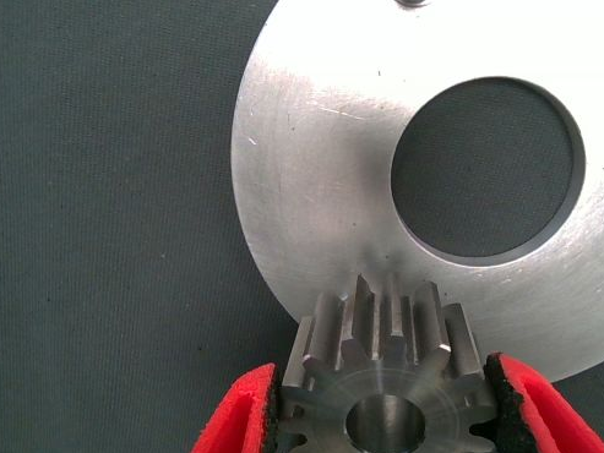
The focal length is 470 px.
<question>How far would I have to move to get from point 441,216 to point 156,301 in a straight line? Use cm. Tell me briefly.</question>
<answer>Best guess: 9.3 centimetres.</answer>
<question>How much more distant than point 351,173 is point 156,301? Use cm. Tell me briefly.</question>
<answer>Looks like 2.8 centimetres.</answer>
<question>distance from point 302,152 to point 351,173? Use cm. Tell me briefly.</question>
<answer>Around 1.4 centimetres.</answer>
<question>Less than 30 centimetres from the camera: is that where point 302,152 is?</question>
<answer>Yes</answer>
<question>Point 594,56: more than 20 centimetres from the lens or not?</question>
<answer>No</answer>
